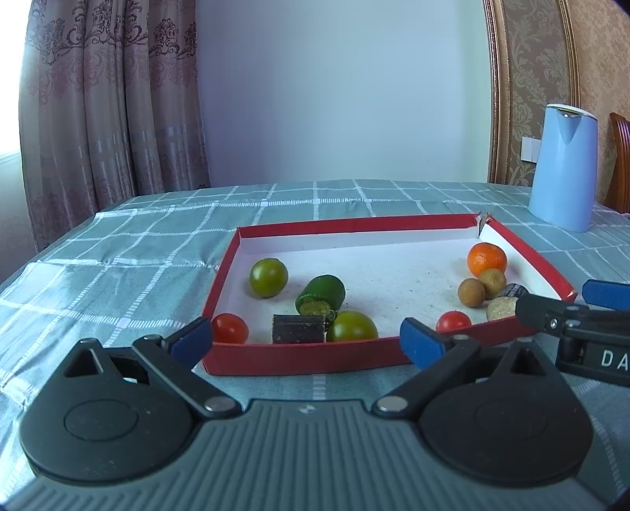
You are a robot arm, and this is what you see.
* **nearer the camera, point <202, 86> or point <70, 304>:** point <70, 304>
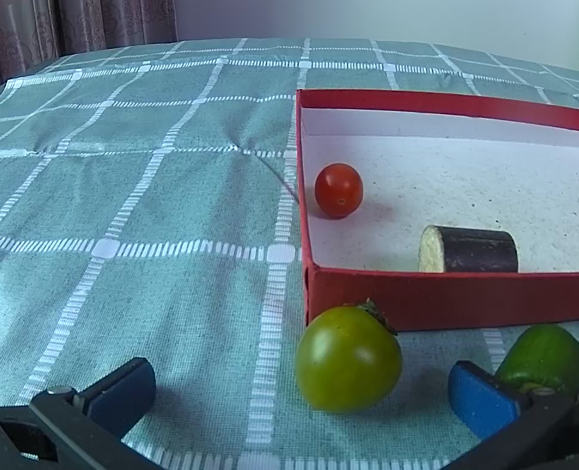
* **nearer the camera, point <536, 1> or point <535, 121>:** point <535, 121>
